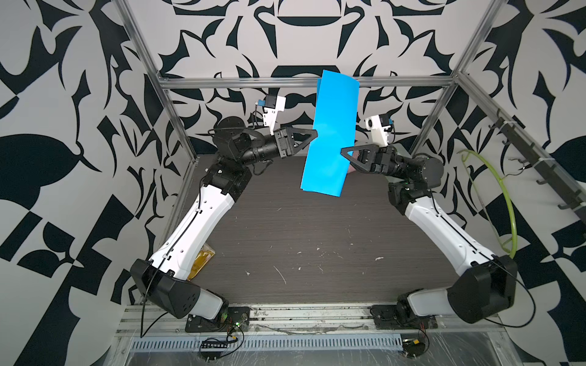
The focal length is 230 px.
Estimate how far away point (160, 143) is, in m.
0.982
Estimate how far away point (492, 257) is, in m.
0.434
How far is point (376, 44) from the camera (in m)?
0.850
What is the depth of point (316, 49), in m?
0.856
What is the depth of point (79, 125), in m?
0.603
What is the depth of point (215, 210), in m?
0.460
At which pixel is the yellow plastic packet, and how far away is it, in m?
(204, 255), 0.878 m
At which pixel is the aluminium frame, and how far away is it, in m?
(141, 319), 0.376 m
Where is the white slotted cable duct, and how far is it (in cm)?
(139, 346), 70.7 cm
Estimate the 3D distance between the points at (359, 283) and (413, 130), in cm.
77.0
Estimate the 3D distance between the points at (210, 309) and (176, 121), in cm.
82.8
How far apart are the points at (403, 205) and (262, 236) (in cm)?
57.1
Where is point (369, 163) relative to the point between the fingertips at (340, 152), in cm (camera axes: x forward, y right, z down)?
-0.8, 6.5, 2.7
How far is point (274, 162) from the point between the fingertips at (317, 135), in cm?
12.4
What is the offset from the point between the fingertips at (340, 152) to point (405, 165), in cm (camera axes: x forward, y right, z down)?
1.0, 15.7, 3.0
